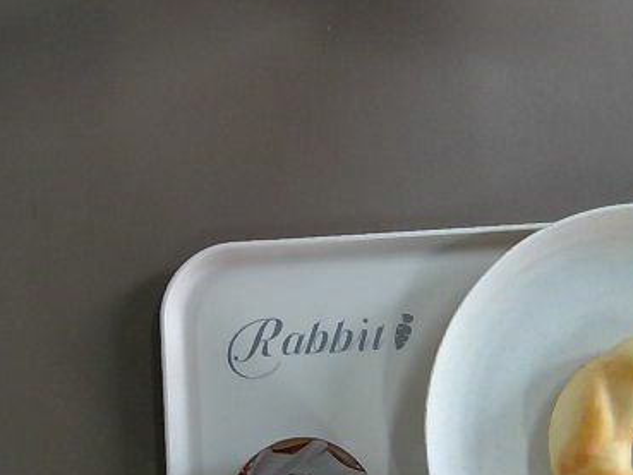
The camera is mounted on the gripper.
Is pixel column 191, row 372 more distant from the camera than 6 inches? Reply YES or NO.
YES
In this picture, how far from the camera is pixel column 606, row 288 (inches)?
approx. 14.8 inches
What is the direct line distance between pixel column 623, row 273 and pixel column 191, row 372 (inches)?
approx. 8.0 inches
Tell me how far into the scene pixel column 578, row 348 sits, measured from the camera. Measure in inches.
approx. 14.6 inches
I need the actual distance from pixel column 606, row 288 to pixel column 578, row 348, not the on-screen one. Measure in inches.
approx. 1.2 inches
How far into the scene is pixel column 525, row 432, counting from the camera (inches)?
approx. 14.4 inches
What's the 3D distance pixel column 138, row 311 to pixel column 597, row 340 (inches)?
approx. 8.4 inches
